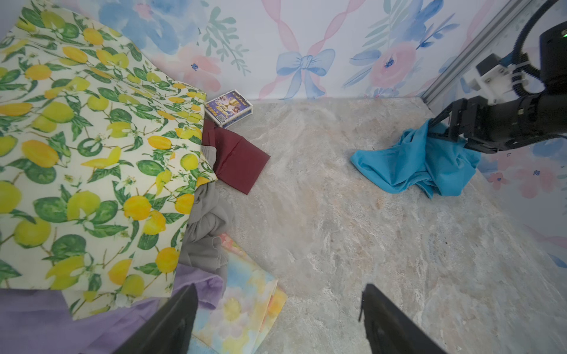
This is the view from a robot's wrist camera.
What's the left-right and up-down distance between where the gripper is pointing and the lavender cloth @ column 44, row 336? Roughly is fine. 21 cm to the left, then 10 cm down
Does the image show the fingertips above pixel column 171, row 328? yes
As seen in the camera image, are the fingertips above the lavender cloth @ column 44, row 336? yes
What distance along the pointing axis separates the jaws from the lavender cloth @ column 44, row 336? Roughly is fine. approx. 4 cm
